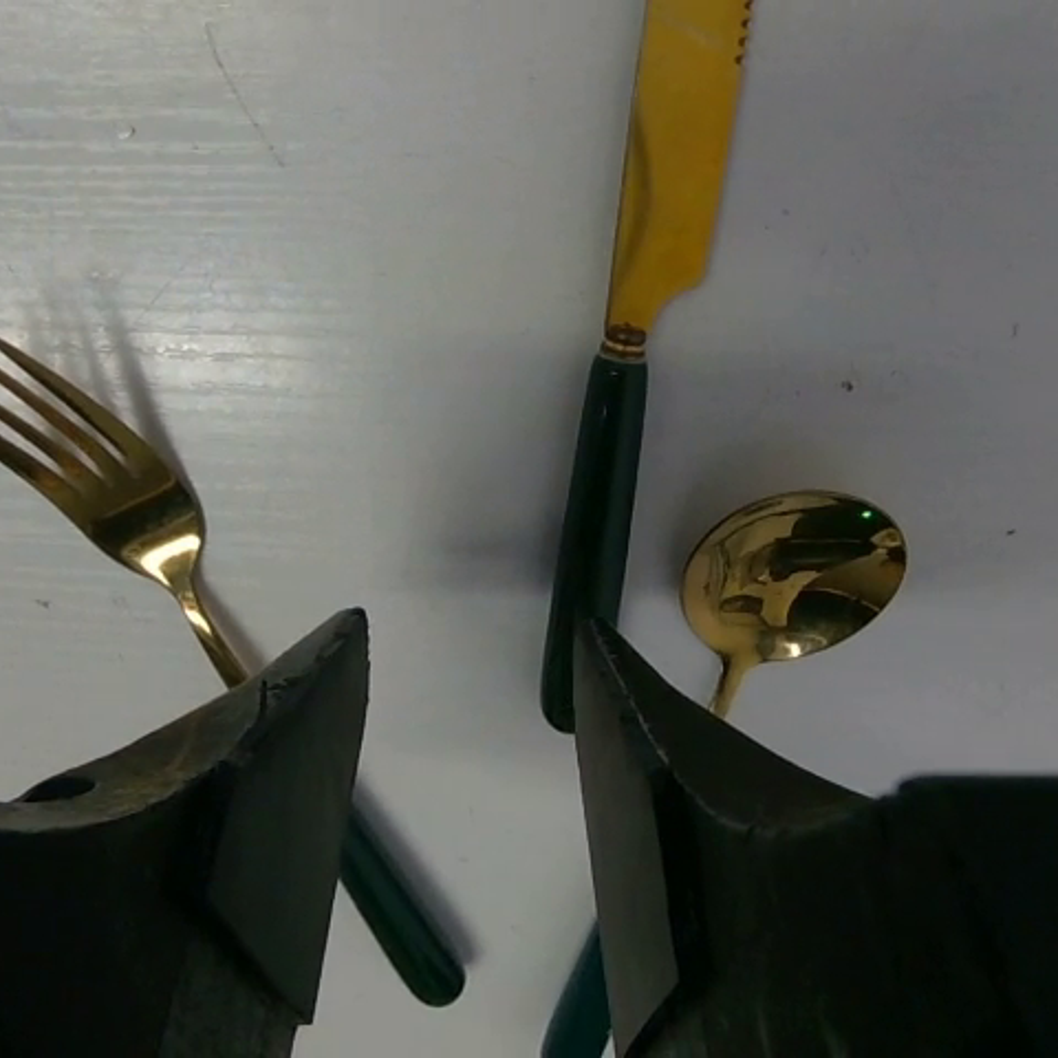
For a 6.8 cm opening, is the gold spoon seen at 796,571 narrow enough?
yes
